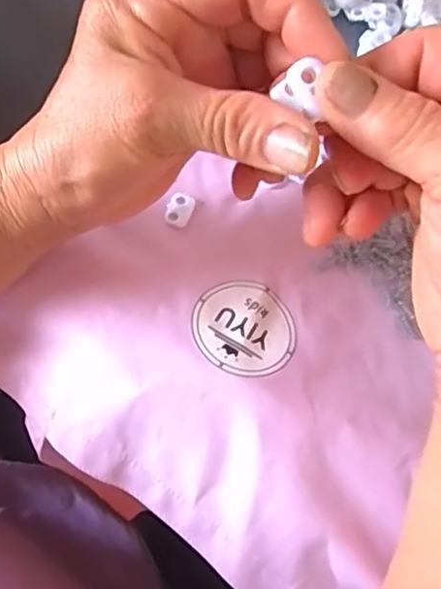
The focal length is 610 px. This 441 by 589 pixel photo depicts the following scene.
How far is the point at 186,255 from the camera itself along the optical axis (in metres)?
0.300

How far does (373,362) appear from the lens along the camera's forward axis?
29.3 centimetres

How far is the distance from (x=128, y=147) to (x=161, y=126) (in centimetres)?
1.4

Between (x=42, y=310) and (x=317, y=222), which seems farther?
(x=42, y=310)

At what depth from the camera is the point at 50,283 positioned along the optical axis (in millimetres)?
282

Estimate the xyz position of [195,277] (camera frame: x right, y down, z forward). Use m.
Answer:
(-0.013, -0.009, 0.295)

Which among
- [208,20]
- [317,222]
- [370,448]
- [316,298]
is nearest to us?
[208,20]

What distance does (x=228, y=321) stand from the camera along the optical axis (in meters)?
0.286

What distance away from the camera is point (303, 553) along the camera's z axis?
27.2 centimetres

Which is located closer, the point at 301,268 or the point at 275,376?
the point at 275,376

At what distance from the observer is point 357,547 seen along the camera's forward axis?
27.1 cm

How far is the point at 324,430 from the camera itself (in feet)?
0.892

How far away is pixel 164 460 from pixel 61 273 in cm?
9.8

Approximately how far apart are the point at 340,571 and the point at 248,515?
0.043m

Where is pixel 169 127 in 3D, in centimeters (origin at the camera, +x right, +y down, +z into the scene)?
(-1.8, -5.6, 20.5)

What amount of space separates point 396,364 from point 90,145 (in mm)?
172

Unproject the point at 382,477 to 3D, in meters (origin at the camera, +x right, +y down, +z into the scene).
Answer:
(0.066, 0.076, 0.273)

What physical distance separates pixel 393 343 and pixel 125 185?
0.150 meters

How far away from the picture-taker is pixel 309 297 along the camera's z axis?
0.301 m

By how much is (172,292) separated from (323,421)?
0.087 m

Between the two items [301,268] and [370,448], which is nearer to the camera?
[370,448]

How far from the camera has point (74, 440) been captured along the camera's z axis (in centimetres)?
28.7

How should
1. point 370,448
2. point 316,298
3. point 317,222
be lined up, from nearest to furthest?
1. point 317,222
2. point 370,448
3. point 316,298
